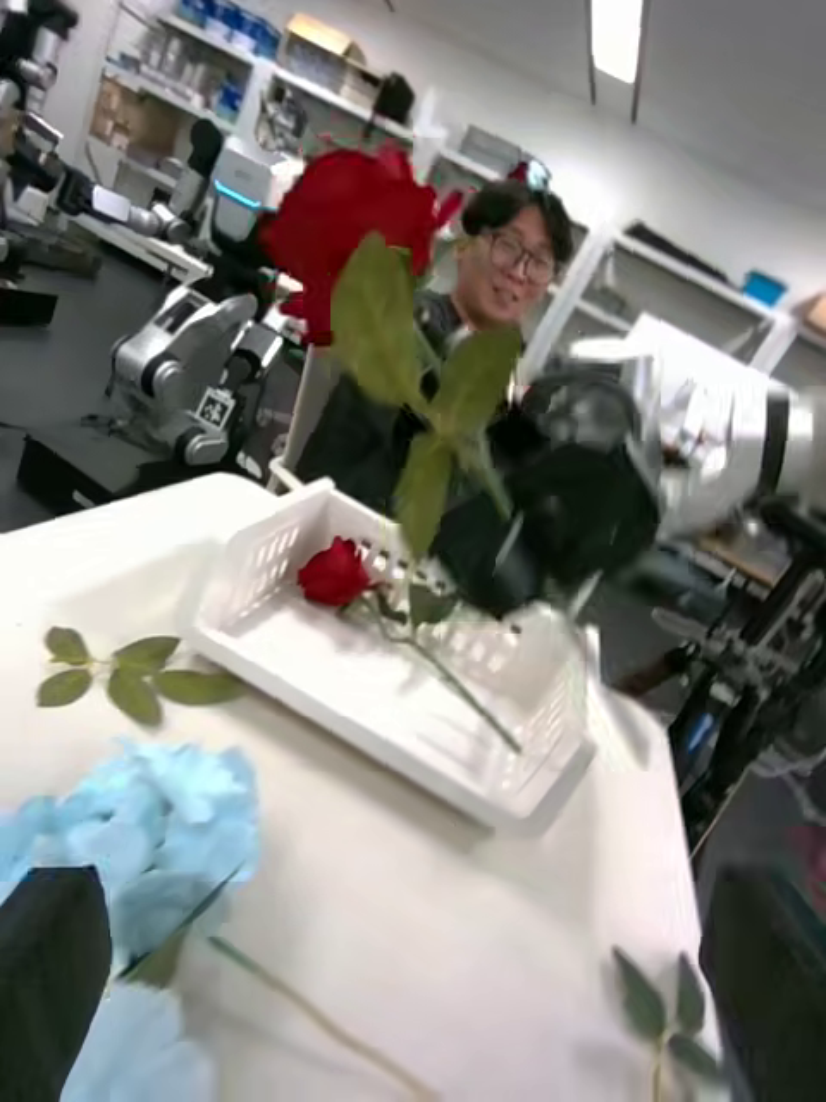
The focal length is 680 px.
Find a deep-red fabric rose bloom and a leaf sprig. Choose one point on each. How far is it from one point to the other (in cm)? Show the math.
Deep-red fabric rose bloom: at (336, 575), depth ≈ 73.3 cm
Leaf sprig: at (138, 679), depth ≈ 54.0 cm
Offset in the image plane ≈ 15.8 cm
Depth offset = 73.3 − 54.0 = 19.3 cm
Total distance = √(offset in the image plane² + depth offset²) = √(15.8² + 19.3²) = 24.9 cm
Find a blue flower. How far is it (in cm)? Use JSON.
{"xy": [133, 1042], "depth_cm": 23.2}
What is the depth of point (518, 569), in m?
0.31
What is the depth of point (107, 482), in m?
2.01
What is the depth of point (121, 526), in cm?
73.5
